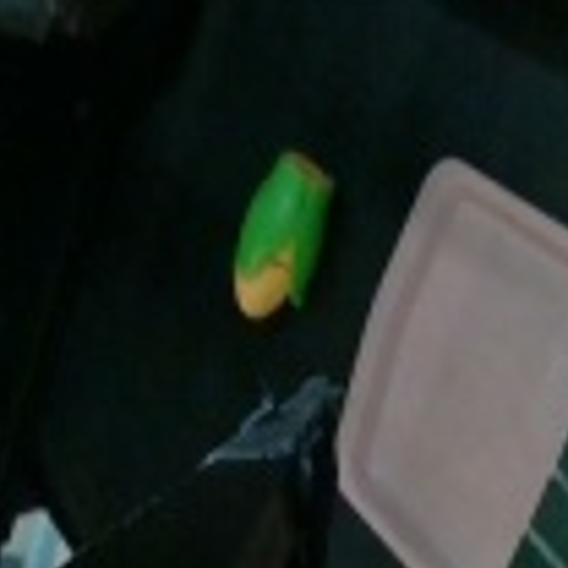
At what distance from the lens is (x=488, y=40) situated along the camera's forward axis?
45.3 cm

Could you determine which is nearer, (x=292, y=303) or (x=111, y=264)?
(x=292, y=303)

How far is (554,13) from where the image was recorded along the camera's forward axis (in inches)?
16.74

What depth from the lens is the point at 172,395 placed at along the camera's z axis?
60.6cm

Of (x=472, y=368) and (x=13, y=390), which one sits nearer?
(x=472, y=368)

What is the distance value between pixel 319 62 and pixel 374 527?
0.718ft

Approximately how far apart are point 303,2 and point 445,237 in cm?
17.3

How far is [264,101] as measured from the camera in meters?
0.577

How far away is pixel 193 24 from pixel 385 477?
307mm

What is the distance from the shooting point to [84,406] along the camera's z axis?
0.684 metres

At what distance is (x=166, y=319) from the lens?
0.624 meters

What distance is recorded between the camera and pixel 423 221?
46.6 centimetres

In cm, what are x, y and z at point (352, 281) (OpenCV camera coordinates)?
(4.1, -0.1, 50.3)

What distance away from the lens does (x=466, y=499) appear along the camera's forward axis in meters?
0.430

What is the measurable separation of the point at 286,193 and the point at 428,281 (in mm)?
84

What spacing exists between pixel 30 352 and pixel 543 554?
44.1 centimetres

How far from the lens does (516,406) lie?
415 millimetres

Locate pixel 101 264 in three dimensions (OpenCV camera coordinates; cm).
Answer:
(-13.9, -1.1, 69.4)

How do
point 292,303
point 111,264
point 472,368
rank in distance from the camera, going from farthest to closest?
point 111,264, point 292,303, point 472,368

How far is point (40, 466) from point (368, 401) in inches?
13.52

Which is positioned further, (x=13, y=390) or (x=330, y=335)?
(x=13, y=390)

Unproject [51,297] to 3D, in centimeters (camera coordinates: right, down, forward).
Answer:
(-16.9, 0.8, 67.0)

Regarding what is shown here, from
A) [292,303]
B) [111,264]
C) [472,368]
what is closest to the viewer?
[472,368]
